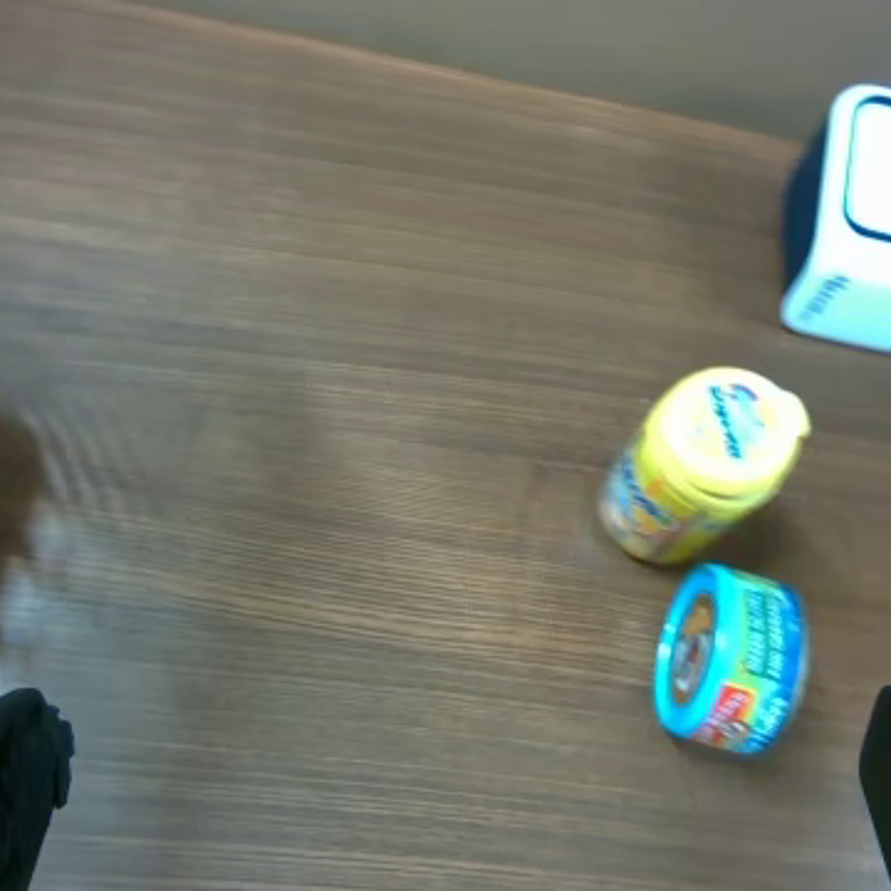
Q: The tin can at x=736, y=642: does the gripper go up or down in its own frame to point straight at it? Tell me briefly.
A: The gripper should go down.
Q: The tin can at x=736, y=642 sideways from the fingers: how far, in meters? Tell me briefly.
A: Roughly 0.104 m right for the tin can at x=736, y=642.
